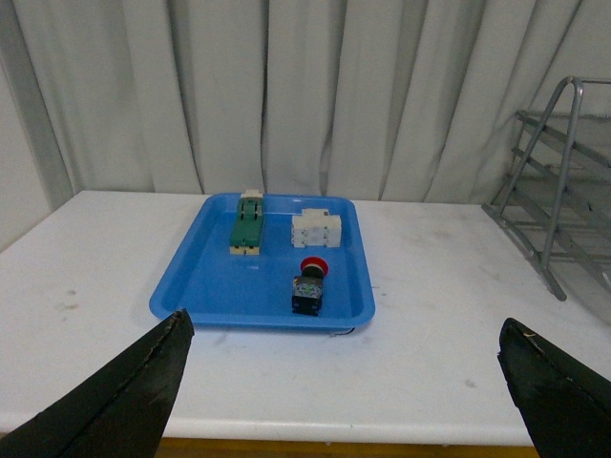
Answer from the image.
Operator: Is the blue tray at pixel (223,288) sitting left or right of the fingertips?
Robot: left
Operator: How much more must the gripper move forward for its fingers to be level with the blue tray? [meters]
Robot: 0.332
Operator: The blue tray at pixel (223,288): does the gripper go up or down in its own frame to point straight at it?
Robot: down
